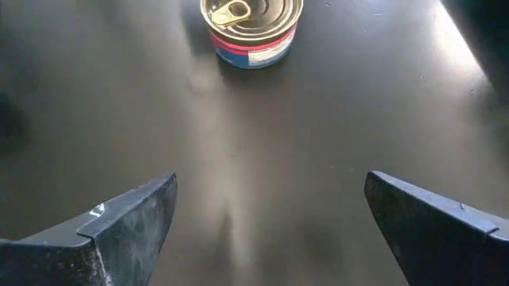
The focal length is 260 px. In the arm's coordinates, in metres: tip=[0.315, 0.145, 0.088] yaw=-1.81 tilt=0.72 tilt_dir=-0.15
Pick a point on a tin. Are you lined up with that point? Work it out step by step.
Tin: pixel (251, 24)
Going straight down, the gripper lands at: (275, 210)
Error right in the picture ≈ -0.016 m
Error up in the picture ≈ 0.143 m
Picture right, in the arm's axes = (cos(yaw), sin(yaw)) = (cos(-1.81), sin(-1.81)) = (-0.237, -0.972)
Picture up, in the arm's axes = (-sin(yaw), cos(yaw)) = (0.972, -0.237)
Move = error right × picture right + error up × picture up = -0.016 × (-0.237, -0.972) + 0.143 × (0.972, -0.237) = (0.143, -0.018) m
New position = tip + move = (0.315, 0.145) + (0.143, -0.018) = (0.458, 0.127) m
Distance to move = √(0.143² + (-0.018)²) = 0.144 m
Lined up (within 0.02 m)? 0.144 ≥ 0.02, so no
